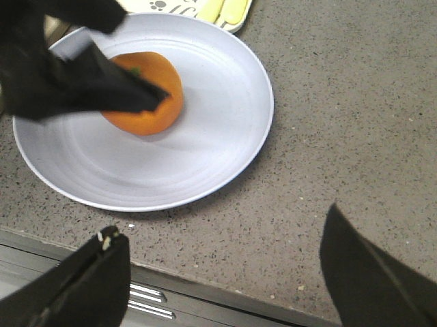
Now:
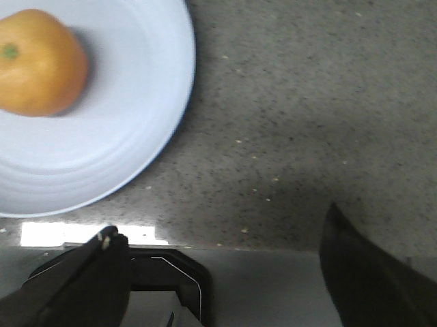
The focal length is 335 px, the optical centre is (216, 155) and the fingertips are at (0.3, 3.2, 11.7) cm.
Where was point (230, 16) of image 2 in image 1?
[300, 101]
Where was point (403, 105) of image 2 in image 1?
out of view
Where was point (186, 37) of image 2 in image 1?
[267, 101]
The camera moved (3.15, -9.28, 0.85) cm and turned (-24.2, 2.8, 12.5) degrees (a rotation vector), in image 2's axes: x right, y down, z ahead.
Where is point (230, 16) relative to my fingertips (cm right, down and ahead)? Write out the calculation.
Match in image 1: (300, 101)
Lens distortion: small
Corrected for the turn = (300, 101) rotated by (24.2, -2.8, -12.5) degrees = (264, -83)
Parallax in y = -83 - 16 = -99 px
Pixels from centre = -83 - 155 = -238 px
Depth = (focal length * move down - pixels from centre * move ahead) / parallax = (335 * (-9.28) - (-238) * 0.85) / (-99) = (-3108.8 - (-202.3)) / (-99) = -2906.5 / (-99) = 29.4 cm
Right of the camera = (x - centre x) * depth / focal length = (230 - 216) * 29.4 / 335 = 1.2 cm
Down from the camera = (y - centre y) * depth / focal length = (16 - 155) * 29.4 / 335 = -12.2 cm
From the fingertips = (right, down, depth) - fingertips = (1.2, -12.2, 29.4) - (0.3, 3.2, 11.7) = (0.9, -15.4, 17.7) cm
Is that point where the fingertips would close? no
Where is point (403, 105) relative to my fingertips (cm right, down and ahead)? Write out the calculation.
Match in image 1: out of view, so can't triangulate
Depth by eye ≈ 28.6 cm
Right of the camera ≈ 15.8 cm
Down from the camera ≈ -4.3 cm
From the fingertips = (right, down, depth) - fingertips = (15.8, -4.3, 28.6) - (0.3, 3.2, 11.7) = (15.5, -7.5, 16.9) cm
Is that point where the fingertips would close? no
